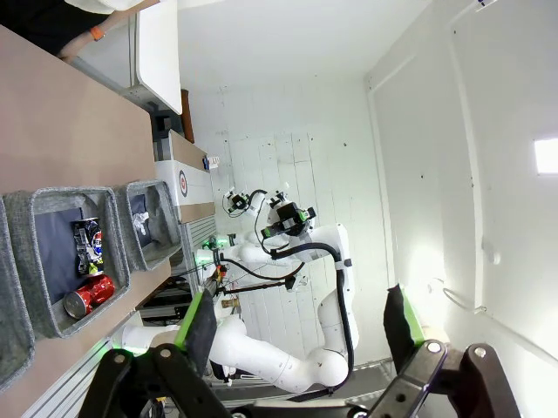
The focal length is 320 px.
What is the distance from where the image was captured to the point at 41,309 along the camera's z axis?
33.4 centimetres

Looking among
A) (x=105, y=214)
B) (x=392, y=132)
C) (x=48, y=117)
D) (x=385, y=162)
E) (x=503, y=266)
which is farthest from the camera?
(x=385, y=162)

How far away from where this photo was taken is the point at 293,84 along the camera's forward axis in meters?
3.414

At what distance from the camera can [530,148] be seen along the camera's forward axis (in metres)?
1.300

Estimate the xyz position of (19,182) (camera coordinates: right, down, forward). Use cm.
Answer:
(-42.5, -5.1, 38.5)

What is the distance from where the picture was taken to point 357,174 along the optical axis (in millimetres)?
3545

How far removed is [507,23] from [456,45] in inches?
21.06

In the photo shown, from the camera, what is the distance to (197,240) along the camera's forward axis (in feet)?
7.165

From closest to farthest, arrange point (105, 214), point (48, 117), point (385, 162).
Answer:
point (48, 117), point (105, 214), point (385, 162)

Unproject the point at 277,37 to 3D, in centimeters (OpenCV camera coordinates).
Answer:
(-2.9, -145.1, 232.9)

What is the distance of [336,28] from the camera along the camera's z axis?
2216 mm

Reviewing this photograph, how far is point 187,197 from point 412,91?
2063 mm

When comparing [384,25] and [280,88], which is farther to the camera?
[280,88]

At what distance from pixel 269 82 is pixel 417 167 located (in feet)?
6.057

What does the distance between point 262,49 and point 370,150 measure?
1718 mm

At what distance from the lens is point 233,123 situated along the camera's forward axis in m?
3.449

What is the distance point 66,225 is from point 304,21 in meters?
2.242

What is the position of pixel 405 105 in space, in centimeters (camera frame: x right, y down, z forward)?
(115.3, -100.2, 265.7)

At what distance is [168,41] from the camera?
1352 mm

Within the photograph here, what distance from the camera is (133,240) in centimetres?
69.1

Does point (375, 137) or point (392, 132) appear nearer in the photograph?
point (392, 132)

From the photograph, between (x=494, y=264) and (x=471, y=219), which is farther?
(x=471, y=219)

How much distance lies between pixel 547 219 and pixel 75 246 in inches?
76.96
